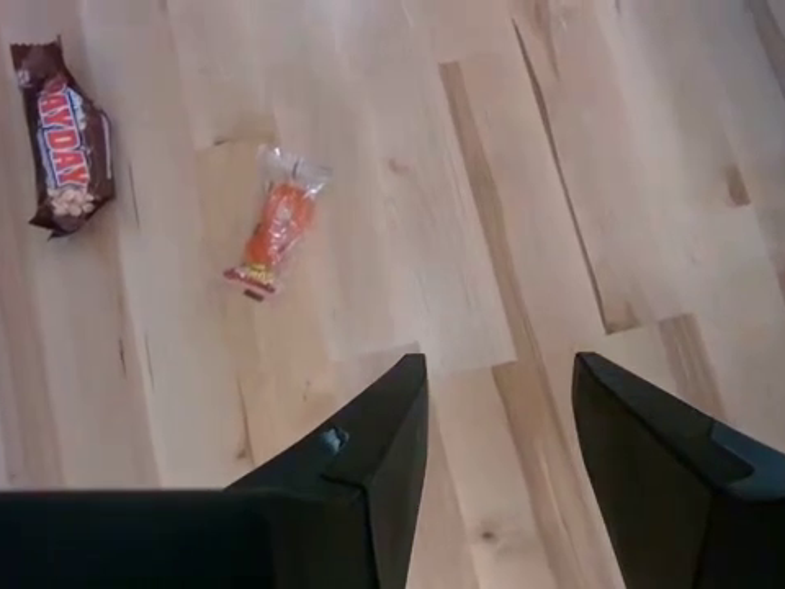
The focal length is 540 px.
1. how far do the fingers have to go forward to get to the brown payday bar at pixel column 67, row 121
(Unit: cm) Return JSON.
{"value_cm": 16.4}
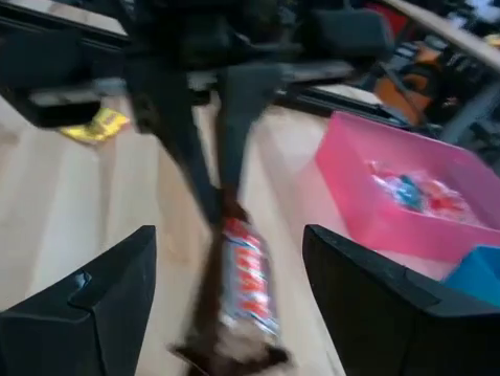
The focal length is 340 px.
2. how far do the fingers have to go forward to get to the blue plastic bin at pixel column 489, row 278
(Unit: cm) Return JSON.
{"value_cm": 15.5}
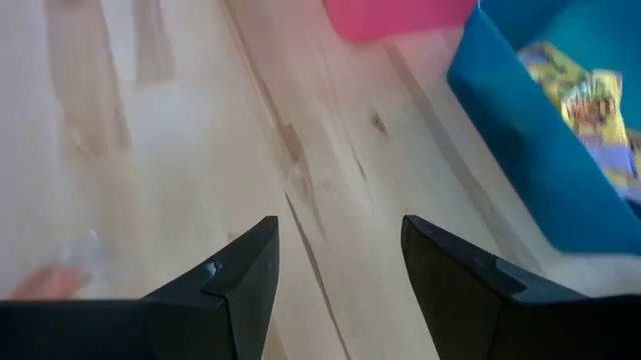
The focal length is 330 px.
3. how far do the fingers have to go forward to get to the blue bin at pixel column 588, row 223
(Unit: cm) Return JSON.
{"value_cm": 6.8}
